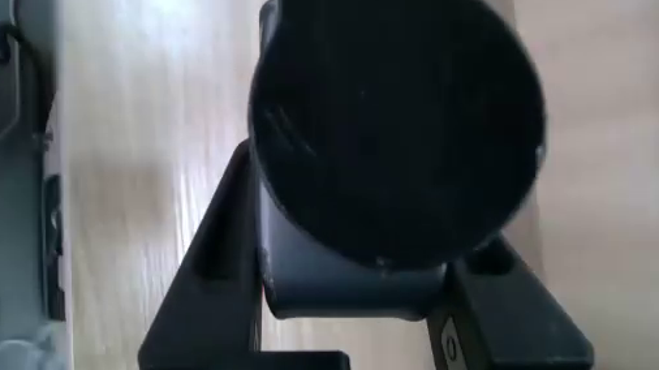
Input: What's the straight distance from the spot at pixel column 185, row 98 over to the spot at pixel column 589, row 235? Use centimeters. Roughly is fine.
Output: 42 centimeters.
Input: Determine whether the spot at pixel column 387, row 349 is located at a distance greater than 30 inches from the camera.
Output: No.
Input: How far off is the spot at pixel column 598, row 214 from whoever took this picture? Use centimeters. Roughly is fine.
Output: 45 centimeters.
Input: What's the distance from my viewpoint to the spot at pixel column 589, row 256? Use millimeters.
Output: 459 millimeters.
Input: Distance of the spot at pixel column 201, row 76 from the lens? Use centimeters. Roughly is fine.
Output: 27 centimeters.
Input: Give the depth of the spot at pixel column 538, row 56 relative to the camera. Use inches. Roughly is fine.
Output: 19 inches.
